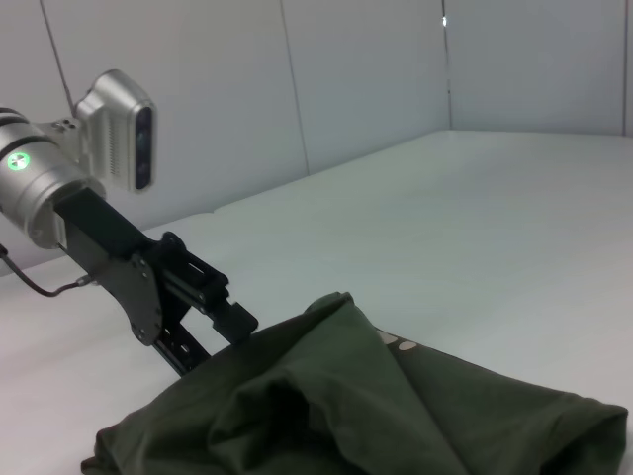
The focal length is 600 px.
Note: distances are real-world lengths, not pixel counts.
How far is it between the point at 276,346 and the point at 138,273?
0.344 feet

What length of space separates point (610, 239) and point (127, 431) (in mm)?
506

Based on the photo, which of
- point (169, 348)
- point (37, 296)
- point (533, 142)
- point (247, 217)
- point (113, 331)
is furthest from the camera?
point (533, 142)

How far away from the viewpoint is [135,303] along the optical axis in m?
0.425

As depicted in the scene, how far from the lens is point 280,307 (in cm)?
60.1

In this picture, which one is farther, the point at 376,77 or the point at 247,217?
the point at 376,77

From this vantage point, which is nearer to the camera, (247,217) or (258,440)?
(258,440)

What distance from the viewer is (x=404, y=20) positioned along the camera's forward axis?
47.38 inches

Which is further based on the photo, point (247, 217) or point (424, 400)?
point (247, 217)

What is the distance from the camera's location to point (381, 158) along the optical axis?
3.845ft

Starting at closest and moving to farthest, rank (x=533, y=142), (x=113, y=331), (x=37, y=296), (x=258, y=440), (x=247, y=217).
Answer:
(x=258, y=440) → (x=113, y=331) → (x=37, y=296) → (x=247, y=217) → (x=533, y=142)

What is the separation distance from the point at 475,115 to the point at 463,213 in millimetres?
550

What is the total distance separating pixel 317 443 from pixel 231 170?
734 mm

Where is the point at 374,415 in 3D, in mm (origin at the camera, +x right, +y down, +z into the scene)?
(30, 101, 346)

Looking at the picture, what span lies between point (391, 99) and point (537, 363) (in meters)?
0.878

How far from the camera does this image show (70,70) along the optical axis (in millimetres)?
850

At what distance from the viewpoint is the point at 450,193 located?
2.904 ft

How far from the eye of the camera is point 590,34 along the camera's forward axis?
3.370 ft

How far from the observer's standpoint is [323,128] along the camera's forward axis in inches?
45.19

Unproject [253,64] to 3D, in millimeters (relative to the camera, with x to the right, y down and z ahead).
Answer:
(-116, -298, 1026)

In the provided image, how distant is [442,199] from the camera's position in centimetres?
85.9

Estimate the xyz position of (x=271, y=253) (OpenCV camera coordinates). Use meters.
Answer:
(-0.064, 0.018, 0.758)

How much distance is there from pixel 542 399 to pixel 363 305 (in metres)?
0.217
